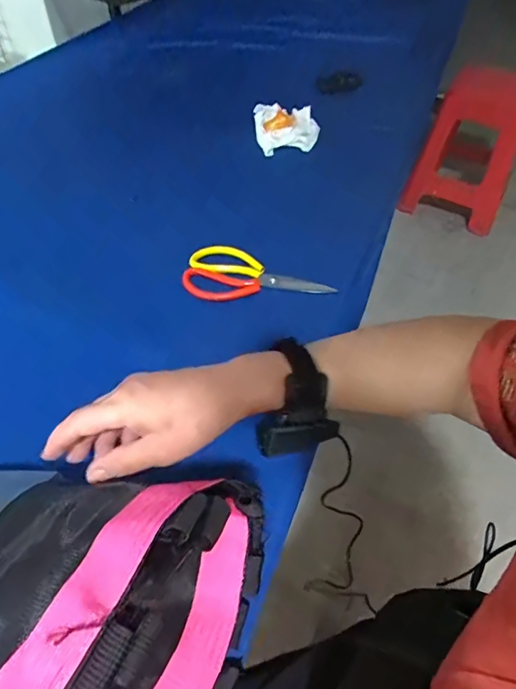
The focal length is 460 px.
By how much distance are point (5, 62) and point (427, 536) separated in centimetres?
203.7

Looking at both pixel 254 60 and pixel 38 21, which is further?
pixel 38 21

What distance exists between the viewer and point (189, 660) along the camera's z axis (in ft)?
1.161

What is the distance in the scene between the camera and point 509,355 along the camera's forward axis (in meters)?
0.339

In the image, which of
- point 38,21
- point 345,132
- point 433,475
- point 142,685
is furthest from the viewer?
point 38,21

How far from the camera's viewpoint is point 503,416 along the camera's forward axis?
34.2cm

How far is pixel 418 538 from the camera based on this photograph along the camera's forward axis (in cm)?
131.5

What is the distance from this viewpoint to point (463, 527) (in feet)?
4.220

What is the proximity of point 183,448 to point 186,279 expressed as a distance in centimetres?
33.7

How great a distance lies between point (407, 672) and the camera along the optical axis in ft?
1.194

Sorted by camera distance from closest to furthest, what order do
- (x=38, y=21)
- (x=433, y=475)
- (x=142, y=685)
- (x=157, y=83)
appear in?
(x=142, y=685), (x=157, y=83), (x=433, y=475), (x=38, y=21)

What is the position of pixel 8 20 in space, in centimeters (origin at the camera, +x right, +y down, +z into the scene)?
(-79.6, -103.2, 145.8)

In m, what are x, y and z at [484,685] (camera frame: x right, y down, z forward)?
(0.109, 0.164, 0.220)

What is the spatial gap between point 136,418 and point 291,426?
130 mm

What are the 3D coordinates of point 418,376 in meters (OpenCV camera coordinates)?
(0.141, 0.029, 0.402)

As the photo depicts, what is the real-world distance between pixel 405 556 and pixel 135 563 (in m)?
1.281

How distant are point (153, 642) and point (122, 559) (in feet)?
0.508

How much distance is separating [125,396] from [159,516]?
0.360 feet

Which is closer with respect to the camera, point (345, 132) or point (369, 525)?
point (345, 132)

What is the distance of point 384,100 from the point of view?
725mm

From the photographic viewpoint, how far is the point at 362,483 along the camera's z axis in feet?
4.341

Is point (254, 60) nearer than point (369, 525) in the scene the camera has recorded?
Yes

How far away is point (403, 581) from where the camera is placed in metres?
1.315
